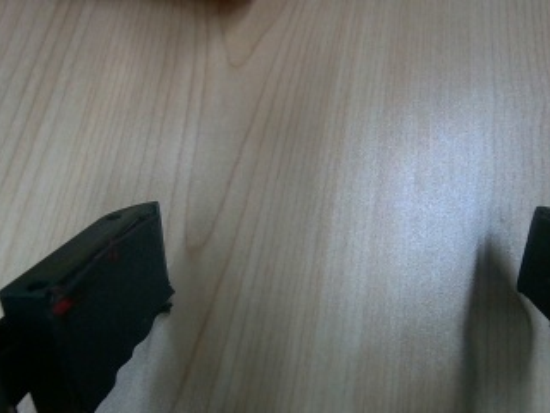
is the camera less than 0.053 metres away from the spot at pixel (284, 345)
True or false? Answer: false
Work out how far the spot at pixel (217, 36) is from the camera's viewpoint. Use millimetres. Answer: 123 millimetres
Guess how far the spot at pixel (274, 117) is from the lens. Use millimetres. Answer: 113 millimetres
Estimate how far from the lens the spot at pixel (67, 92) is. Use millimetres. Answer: 121 millimetres
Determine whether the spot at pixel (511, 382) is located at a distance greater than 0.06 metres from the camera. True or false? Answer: true
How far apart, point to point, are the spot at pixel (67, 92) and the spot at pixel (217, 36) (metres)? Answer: 0.049 metres
